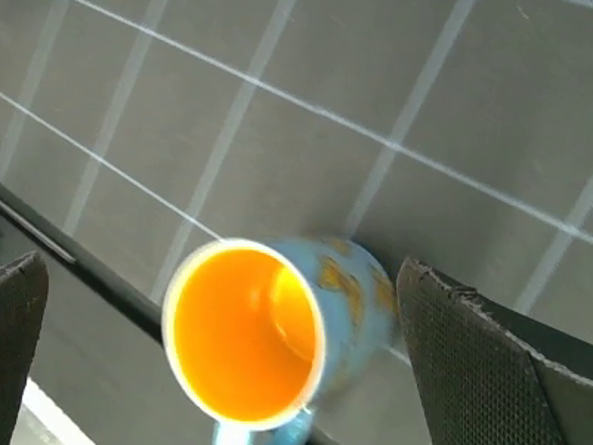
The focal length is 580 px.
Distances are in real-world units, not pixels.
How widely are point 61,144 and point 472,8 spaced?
336 mm

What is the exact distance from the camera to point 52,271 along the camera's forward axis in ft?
1.556

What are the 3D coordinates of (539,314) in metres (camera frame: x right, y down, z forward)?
(0.127, 0.048, 0.323)

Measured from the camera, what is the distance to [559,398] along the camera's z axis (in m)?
0.080

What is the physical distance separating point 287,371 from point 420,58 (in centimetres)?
19.8

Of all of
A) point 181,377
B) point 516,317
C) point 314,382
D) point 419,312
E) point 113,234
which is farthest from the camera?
point 113,234

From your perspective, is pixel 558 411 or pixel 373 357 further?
pixel 373 357

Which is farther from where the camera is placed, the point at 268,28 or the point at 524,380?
the point at 268,28

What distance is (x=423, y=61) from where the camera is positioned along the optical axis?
1.134 ft

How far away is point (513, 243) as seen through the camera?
12.89 inches

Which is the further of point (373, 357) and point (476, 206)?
point (373, 357)

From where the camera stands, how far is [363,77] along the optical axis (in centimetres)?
36.1

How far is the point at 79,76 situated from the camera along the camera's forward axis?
0.464m

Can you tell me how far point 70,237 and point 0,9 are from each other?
0.766 feet

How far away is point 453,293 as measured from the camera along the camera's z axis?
0.392ft

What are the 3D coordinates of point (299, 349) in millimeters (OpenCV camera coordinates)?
(1, 78, 365)

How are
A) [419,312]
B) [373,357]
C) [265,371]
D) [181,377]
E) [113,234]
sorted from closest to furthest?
[419,312] < [181,377] < [265,371] < [373,357] < [113,234]

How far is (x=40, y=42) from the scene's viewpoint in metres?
0.484

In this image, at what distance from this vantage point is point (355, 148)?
1.194ft

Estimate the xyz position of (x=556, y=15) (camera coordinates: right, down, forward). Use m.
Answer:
(0.137, -0.110, 0.316)

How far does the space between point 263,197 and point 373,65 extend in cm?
11.0

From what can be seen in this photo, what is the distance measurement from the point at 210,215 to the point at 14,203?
8.47 inches

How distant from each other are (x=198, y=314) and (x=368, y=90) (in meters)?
0.171
